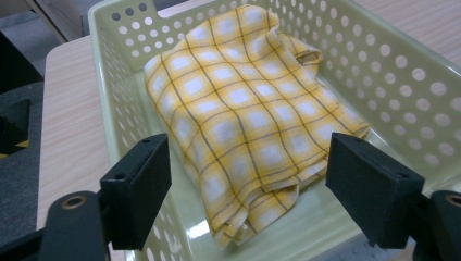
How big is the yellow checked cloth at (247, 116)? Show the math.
True span ≈ 18.0 cm
Edges: (191, 30), (297, 191)
Span in the image = √((297 - 191)² + (191 - 30)²) = 193 px
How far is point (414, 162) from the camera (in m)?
0.185
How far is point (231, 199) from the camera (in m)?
0.159
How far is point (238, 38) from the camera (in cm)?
24.3
